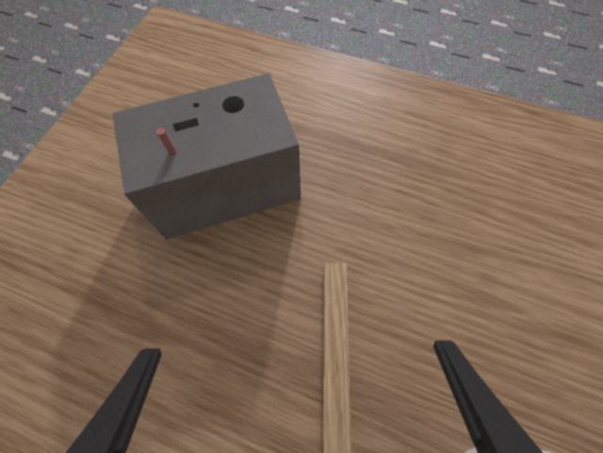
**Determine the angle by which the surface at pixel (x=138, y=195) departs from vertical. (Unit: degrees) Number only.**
1

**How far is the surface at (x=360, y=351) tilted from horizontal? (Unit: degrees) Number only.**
0

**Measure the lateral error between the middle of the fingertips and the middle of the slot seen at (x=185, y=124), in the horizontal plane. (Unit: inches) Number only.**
7

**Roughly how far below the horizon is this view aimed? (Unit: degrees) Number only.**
65

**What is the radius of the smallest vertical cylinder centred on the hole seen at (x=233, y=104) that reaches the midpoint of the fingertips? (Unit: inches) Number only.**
7

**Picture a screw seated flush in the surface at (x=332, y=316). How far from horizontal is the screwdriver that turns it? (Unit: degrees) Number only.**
90

